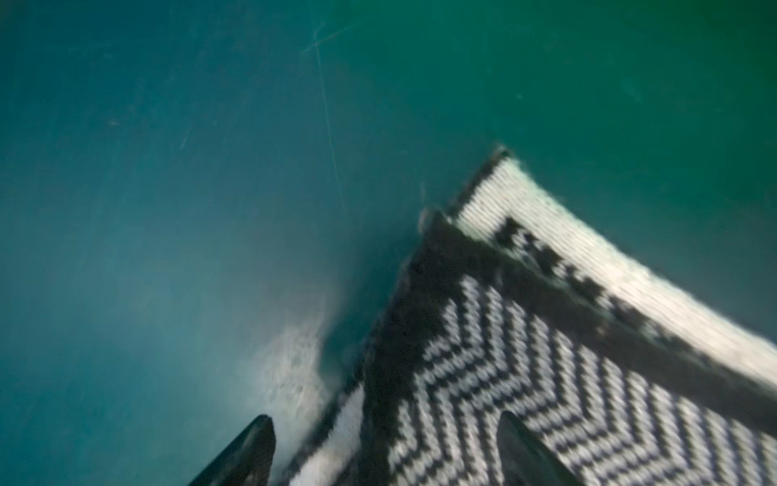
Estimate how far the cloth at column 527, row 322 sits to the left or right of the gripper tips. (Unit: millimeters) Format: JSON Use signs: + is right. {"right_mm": 58}
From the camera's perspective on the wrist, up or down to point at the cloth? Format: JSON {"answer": "up"}
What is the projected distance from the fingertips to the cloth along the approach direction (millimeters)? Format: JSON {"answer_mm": 25}
